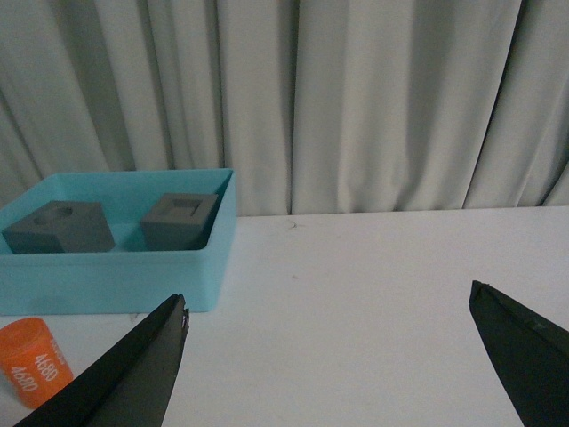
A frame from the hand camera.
Input: lateral delta fingertips to the orange cylinder
Output: 23.8cm to the left.
Input: Find the distance between the orange cylinder and the camera.
Output: 32.1cm.
Input: What vertical offset, in the gripper frame, lies between the orange cylinder and the gripper's approach axis?
Output: 20.8cm down.
